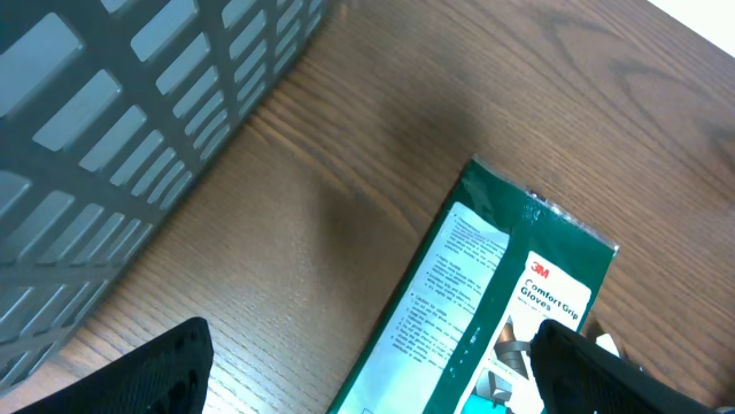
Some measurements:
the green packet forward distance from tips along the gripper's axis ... 16.2 centimeters
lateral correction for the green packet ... Right
